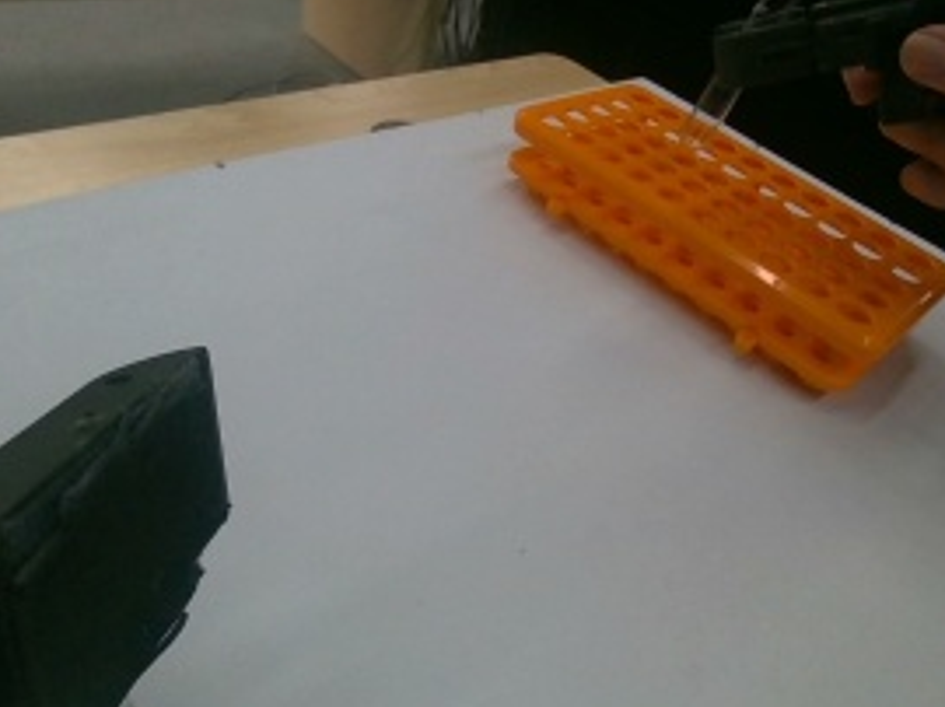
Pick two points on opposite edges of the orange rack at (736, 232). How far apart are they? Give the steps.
Actual size ≈ 24.0 cm
Opposite edges: (520, 116), (899, 342)
Size in pixels = sqrt((899 - 520)^2 + (342 - 116)^2) = 441 px
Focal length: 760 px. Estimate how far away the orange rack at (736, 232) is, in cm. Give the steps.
Distance = focal length * actual size / size in pixels = 760 * 24.0 / 441 = 41.4 cm
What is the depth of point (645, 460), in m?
0.329
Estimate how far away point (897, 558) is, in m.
0.319
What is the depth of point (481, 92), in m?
0.619
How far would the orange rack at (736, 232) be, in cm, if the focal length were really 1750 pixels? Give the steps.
Distance = focal length * actual size / size in pixels = 1750 * 24.0 / 441 = 95.2 cm
